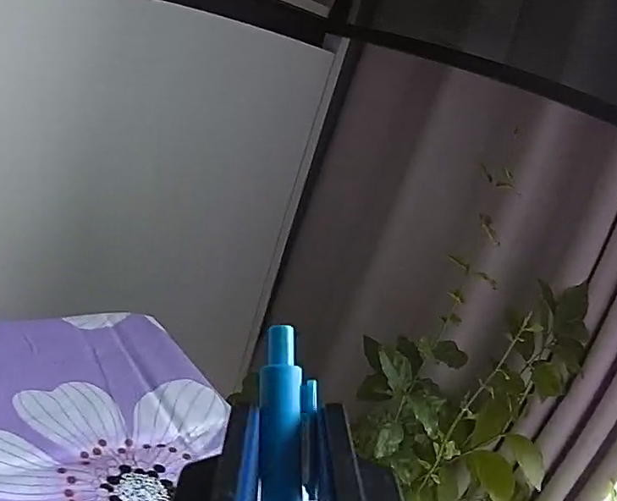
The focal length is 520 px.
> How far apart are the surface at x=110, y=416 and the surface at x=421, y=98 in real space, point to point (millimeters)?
~641 millimeters
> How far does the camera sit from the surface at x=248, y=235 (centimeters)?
~84.1 centimeters
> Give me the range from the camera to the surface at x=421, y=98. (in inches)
~30.3 inches
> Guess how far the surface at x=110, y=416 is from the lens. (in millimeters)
~341 millimeters
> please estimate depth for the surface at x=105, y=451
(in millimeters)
~310 millimeters
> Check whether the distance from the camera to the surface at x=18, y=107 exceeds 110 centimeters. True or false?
False
